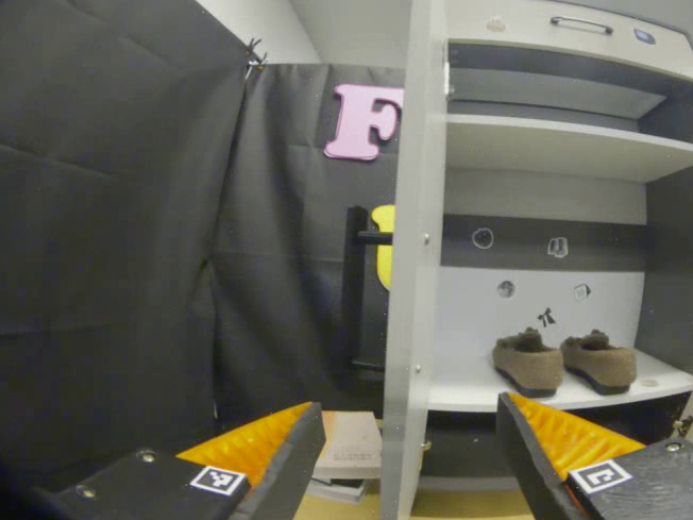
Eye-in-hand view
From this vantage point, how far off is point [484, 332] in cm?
66.4
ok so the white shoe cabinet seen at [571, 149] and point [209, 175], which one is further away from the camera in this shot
point [209, 175]
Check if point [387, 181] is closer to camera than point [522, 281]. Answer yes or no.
No.
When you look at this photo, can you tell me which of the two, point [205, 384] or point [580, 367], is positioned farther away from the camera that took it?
point [205, 384]
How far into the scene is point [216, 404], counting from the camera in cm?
117.7
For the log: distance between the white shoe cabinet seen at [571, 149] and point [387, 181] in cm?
70.7
